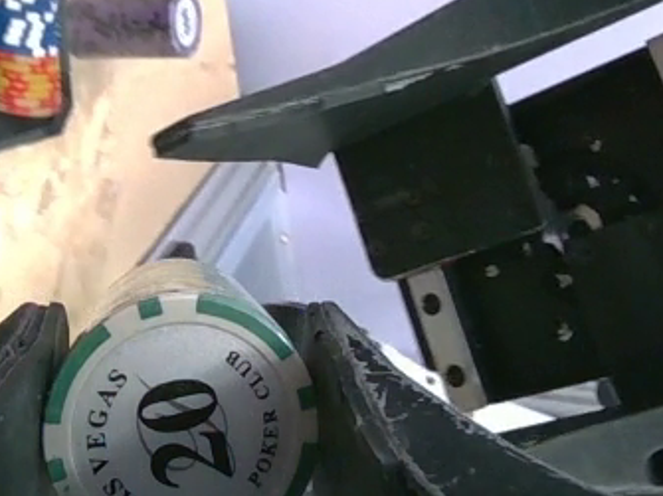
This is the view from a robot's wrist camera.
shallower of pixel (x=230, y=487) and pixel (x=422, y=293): pixel (x=230, y=487)
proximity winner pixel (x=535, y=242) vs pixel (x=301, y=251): pixel (x=535, y=242)
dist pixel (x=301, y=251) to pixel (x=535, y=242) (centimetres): 61.3
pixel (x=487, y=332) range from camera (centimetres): 23.5
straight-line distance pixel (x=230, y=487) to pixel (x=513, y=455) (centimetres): 5.4
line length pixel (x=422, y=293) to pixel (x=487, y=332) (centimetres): 2.0
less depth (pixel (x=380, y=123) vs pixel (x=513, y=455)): pixel (x=513, y=455)
